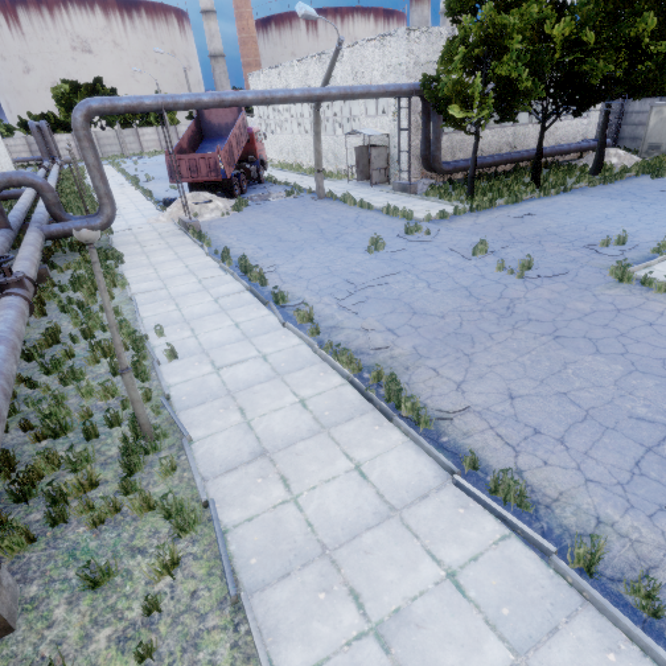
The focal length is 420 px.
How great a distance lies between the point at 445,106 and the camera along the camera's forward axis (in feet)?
66.9

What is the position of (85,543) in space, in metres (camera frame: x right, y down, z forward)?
(-3.10, 2.68, 5.40)

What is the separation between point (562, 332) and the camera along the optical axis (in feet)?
29.4

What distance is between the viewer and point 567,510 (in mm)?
4978

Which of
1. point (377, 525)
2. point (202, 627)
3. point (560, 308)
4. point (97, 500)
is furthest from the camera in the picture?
point (560, 308)

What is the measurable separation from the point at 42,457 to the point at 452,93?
19.5m

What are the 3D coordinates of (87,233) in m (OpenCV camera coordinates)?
(-3.21, -1.29, 5.95)

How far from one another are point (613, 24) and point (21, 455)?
27.5 m

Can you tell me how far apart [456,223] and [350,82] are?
16.8 meters

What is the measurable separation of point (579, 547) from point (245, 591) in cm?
361

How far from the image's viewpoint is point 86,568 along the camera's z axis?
5.07 m

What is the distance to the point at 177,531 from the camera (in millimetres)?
5201

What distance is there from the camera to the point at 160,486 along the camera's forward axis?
20.1 feet

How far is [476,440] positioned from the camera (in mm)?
6264

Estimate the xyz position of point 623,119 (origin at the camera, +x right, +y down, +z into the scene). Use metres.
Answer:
(23.82, -17.35, 34.20)

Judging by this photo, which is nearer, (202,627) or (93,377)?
(202,627)

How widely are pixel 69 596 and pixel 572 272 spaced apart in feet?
43.1

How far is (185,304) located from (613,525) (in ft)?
36.7

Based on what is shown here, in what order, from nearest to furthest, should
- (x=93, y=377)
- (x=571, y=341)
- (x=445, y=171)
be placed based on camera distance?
(x=571, y=341) → (x=93, y=377) → (x=445, y=171)

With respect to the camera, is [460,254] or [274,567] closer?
[274,567]

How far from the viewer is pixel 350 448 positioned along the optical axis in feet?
21.0

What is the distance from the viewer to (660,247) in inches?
496
